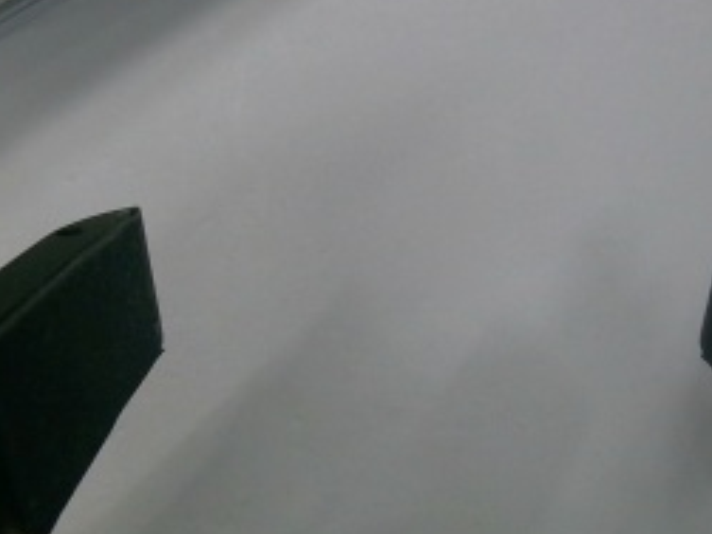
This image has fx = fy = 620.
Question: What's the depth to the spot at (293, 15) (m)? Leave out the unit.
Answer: 0.175

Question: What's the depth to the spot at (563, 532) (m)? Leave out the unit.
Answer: 0.110

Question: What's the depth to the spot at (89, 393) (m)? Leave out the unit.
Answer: 0.080

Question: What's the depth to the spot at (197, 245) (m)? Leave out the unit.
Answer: 0.145

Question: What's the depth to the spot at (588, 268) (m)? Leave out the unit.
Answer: 0.132

